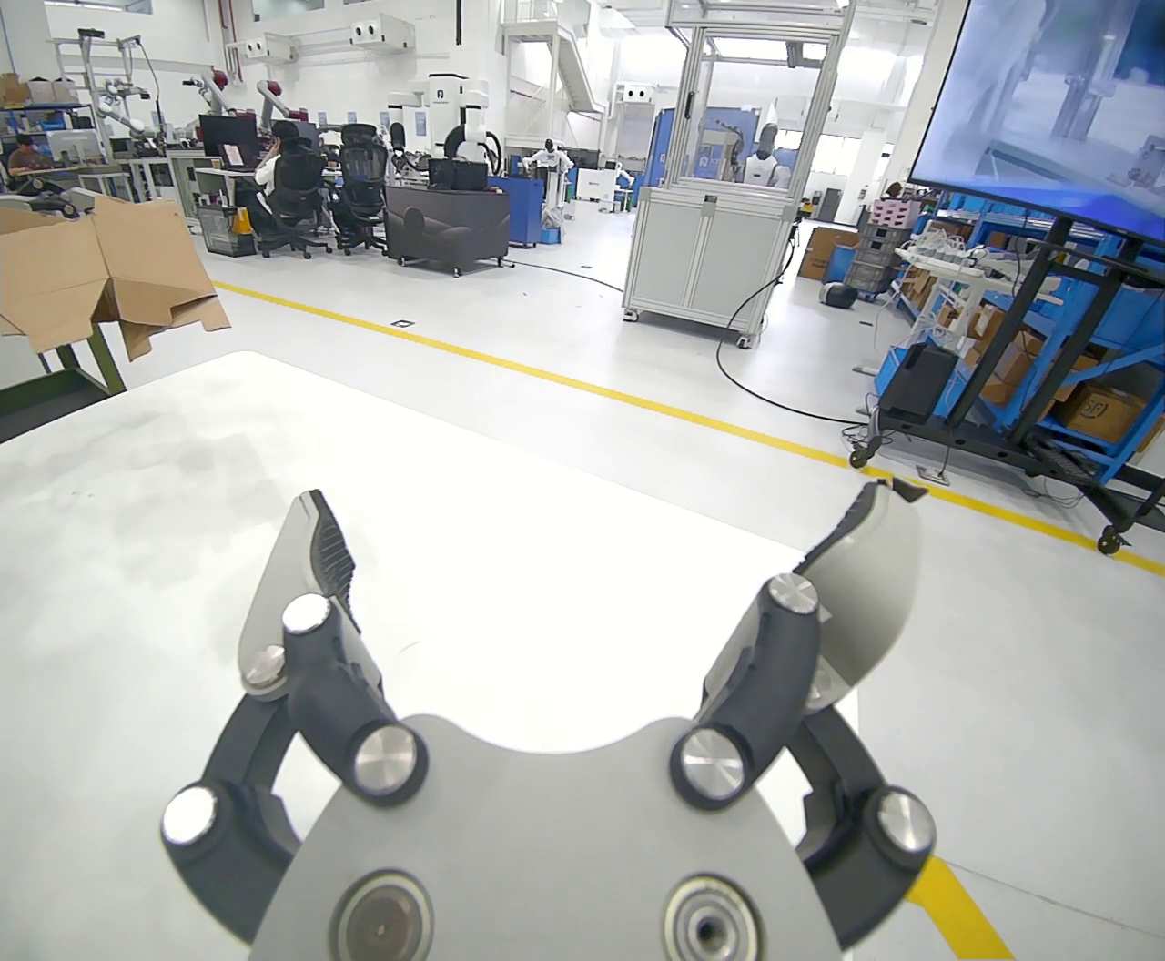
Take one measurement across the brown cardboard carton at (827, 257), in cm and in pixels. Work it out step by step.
Real span ≈ 59.1 cm
Endpoints: (820, 279), (837, 228)
Apparent span = √((837 − 820)² + (279 − 228)²) = 54 px
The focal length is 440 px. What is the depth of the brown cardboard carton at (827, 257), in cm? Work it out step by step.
Distance = focal length × real span / apparent span = 440 × 59.1 / 54 = 481.6 cm
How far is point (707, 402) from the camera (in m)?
2.242
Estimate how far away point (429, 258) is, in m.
3.334
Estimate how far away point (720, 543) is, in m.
0.486
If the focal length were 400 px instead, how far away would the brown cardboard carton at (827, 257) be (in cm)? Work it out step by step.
Distance = focal length × real span / apparent span = 400 × 59.1 / 54 = 437.8 cm
